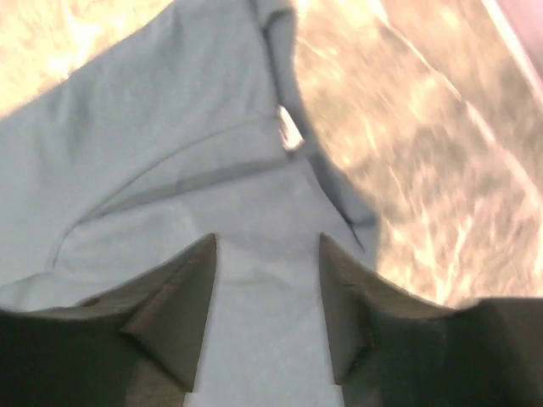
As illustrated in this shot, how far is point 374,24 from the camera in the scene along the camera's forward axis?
228mm

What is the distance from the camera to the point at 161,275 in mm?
97

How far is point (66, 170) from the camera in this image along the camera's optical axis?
26.6 centimetres

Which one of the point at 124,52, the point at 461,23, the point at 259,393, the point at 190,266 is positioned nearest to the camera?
the point at 190,266

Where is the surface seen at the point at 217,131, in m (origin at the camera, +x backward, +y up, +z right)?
(-0.251, 0.053, -0.046)

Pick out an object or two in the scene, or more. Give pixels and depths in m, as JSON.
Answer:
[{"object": "table", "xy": [424, 127], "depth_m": 0.232}]

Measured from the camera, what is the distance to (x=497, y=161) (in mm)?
228

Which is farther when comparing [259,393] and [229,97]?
[259,393]

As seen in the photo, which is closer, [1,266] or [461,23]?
[461,23]

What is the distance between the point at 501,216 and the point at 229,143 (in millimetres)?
202

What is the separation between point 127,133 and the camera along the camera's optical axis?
0.259 m

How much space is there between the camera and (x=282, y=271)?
0.257 m

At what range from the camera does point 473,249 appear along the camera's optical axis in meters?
0.237

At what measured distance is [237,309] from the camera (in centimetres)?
26.5

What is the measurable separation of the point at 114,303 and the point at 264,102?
19.7 cm

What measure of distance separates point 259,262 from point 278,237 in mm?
25

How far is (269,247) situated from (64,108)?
0.629 ft

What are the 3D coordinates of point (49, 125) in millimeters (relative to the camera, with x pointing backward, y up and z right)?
(-264, 62, -183)
